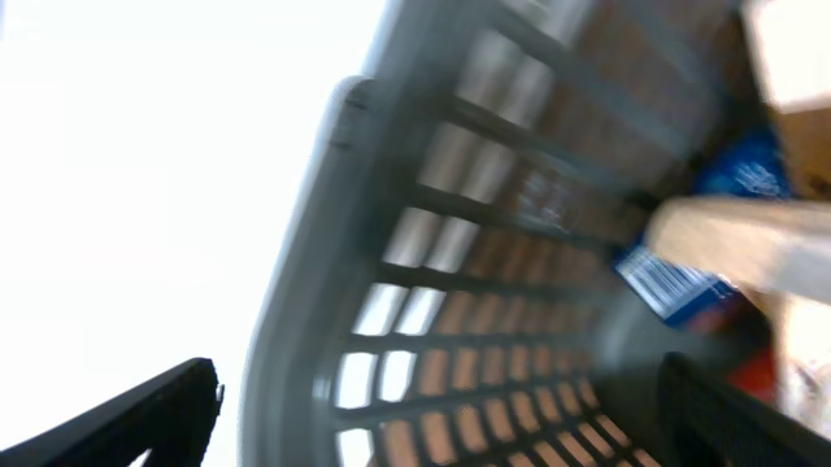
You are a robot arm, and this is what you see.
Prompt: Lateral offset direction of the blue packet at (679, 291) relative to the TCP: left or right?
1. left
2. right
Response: 2

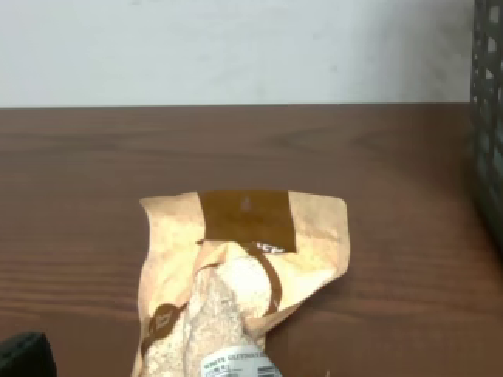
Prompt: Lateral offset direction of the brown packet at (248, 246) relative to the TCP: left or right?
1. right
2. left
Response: 2

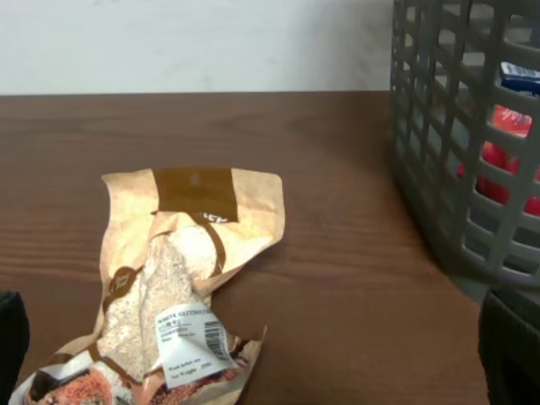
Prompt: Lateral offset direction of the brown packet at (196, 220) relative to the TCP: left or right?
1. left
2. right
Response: 1

